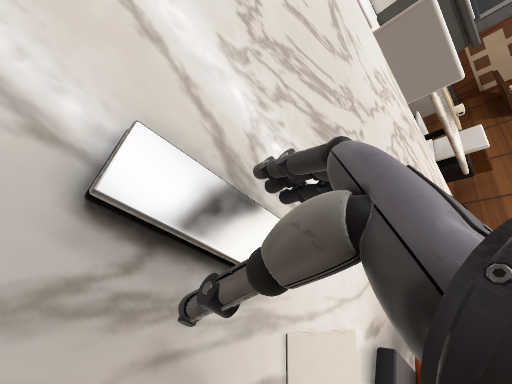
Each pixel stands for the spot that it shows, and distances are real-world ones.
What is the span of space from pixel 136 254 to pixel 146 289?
0.064 ft

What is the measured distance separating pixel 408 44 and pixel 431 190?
1423 millimetres

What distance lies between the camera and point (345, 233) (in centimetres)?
7.6

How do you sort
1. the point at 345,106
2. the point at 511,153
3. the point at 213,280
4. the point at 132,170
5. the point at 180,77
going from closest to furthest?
the point at 213,280, the point at 132,170, the point at 180,77, the point at 345,106, the point at 511,153

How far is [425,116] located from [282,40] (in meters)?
5.687

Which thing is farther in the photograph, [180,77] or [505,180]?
[505,180]

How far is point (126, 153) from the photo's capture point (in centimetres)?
13.5

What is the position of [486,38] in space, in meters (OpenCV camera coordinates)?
(3.385, -2.254, 3.819)

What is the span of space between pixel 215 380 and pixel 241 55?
0.888 ft

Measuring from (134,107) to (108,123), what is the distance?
0.070 ft

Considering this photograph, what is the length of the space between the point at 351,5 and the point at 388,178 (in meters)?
0.781

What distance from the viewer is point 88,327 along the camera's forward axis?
0.118 metres

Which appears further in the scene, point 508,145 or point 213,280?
point 508,145

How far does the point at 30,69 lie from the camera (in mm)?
129

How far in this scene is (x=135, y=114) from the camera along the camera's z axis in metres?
0.163

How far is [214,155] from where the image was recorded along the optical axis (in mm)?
200

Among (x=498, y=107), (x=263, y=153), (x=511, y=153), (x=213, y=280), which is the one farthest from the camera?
(x=498, y=107)

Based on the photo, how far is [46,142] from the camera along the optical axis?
12.6cm

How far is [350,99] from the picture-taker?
1.514 feet

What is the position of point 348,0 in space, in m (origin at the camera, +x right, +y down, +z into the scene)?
(0.234, -0.484, 0.657)

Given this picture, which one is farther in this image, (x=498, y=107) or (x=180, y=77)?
(x=498, y=107)

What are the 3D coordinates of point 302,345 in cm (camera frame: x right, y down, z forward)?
(3.7, 12.3, 20.9)

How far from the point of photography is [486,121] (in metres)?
3.772
